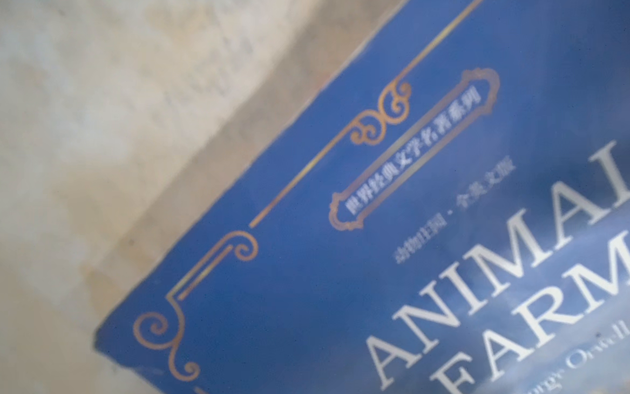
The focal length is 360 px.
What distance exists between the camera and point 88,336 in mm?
80

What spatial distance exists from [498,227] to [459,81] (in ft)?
0.102

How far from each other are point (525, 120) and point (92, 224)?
9.0cm

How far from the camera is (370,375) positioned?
88mm

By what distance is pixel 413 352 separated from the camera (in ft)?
0.287

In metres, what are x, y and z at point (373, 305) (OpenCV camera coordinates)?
(0.014, 0.024, 0.084)

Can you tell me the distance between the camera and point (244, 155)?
0.251 ft

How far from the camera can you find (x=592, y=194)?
3.01 inches

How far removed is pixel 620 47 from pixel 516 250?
0.041 m

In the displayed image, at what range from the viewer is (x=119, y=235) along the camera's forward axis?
77 millimetres

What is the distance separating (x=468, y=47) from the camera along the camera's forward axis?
70 mm

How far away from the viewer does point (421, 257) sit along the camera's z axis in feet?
0.266

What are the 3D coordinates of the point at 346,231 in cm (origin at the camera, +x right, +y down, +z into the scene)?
(0.7, 0.7, 7.9)

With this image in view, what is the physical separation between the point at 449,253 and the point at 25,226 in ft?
0.293

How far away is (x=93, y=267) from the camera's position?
7.8 cm

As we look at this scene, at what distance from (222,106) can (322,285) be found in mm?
41

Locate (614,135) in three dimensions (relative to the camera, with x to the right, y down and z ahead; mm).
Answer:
(62, -12, 74)

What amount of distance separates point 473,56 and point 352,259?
0.147ft
